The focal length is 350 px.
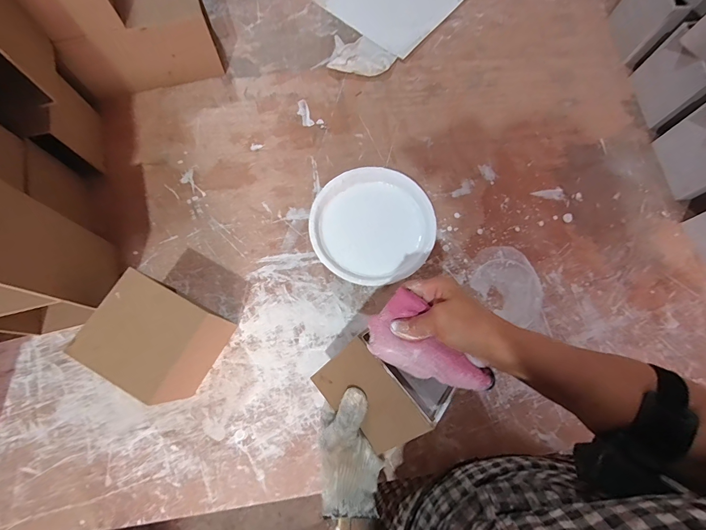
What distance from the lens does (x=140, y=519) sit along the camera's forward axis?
418 mm

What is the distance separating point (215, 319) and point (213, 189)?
23.9cm

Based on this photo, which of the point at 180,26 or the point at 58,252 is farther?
the point at 180,26

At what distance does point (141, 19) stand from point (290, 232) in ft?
1.199

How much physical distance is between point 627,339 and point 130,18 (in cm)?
84.2

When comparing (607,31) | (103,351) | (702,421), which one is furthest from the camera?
(607,31)

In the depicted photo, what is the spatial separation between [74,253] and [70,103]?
0.240 meters

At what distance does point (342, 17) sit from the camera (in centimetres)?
65.7

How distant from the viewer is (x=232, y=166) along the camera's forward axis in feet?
1.847

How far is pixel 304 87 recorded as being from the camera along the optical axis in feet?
1.994

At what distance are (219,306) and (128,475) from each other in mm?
230

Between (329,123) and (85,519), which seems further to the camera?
(329,123)

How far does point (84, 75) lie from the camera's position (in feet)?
1.737

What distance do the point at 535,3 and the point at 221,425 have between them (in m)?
0.926

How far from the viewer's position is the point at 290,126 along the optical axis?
23.19 inches

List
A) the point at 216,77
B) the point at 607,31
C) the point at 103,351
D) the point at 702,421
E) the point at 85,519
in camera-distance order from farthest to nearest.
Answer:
the point at 607,31, the point at 216,77, the point at 85,519, the point at 103,351, the point at 702,421

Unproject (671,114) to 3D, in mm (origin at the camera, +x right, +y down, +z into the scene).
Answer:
(531, -250, 577)

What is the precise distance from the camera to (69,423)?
44.7 centimetres

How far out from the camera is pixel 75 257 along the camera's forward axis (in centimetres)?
42.0

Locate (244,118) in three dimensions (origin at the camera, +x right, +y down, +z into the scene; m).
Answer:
(-0.185, -0.249, 0.589)

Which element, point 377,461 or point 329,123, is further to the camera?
point 329,123

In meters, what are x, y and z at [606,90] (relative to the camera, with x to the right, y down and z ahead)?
(0.463, -0.320, 0.633)

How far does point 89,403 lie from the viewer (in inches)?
17.83
